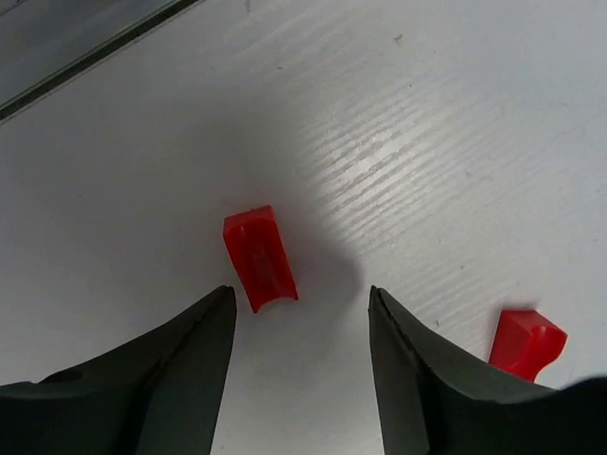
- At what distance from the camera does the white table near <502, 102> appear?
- About 0.148m
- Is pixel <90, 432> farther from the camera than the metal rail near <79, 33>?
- No
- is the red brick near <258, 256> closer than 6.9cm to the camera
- No
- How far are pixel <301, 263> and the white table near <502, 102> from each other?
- About 0.087m
